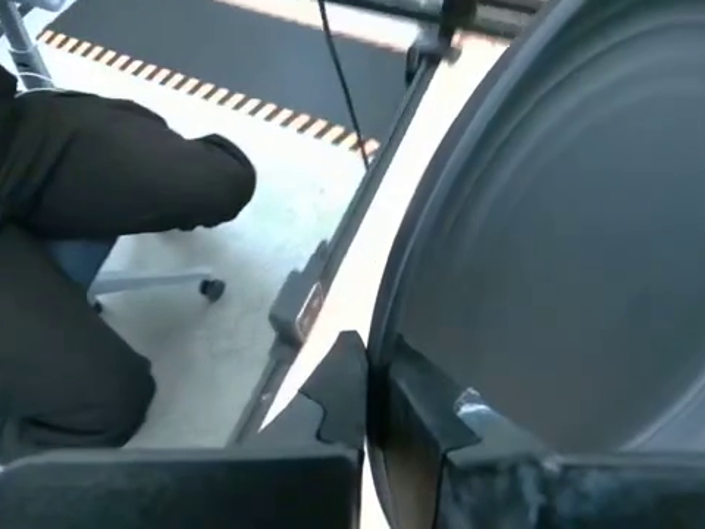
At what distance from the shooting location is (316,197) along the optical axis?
1358 millimetres

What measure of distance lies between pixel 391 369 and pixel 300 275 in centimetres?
34.0

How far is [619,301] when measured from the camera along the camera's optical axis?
0.504ft

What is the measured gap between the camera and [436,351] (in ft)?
0.429

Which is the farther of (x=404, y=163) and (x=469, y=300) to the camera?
(x=404, y=163)

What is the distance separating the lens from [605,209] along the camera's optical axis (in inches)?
5.41

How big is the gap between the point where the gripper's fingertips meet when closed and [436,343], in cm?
2.9

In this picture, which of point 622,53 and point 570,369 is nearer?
point 622,53

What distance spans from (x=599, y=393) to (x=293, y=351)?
29.0cm

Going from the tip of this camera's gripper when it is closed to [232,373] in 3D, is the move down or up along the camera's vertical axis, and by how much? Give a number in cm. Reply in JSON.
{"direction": "down", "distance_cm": 24.7}

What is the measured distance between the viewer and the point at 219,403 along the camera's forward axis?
110.5 cm

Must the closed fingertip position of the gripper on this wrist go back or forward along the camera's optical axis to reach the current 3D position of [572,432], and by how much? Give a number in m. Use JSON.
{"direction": "forward", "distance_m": 0.054}

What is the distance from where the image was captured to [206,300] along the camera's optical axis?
4.018ft

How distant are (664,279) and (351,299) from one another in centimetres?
30.3

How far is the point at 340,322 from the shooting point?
0.431 m

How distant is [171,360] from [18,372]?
568 millimetres

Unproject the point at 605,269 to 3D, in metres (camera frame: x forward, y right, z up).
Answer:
(0.147, 0.075, -0.002)

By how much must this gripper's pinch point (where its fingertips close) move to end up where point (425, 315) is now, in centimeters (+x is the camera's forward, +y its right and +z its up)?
(1.5, 1.6, 0.6)

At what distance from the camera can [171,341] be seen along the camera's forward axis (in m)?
1.172

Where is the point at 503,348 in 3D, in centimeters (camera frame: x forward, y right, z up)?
(14.4, 4.4, -2.5)

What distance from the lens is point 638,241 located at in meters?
0.146

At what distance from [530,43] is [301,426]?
7.4 cm

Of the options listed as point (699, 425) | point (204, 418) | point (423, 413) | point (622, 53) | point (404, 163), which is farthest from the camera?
point (204, 418)

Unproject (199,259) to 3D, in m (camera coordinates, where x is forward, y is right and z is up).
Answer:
(1.278, -0.421, 0.014)

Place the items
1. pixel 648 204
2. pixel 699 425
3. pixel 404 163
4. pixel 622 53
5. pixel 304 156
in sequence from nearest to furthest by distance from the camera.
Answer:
1. pixel 622 53
2. pixel 648 204
3. pixel 699 425
4. pixel 404 163
5. pixel 304 156

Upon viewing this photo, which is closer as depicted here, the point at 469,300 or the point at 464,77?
the point at 469,300
